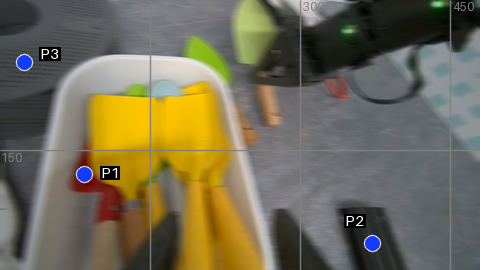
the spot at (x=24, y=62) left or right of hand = Left
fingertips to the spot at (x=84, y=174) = 148 mm
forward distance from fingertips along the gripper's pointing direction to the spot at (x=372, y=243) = 80 mm
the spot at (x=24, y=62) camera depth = 171 mm
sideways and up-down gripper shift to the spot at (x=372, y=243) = Right by 186 mm, down by 154 mm
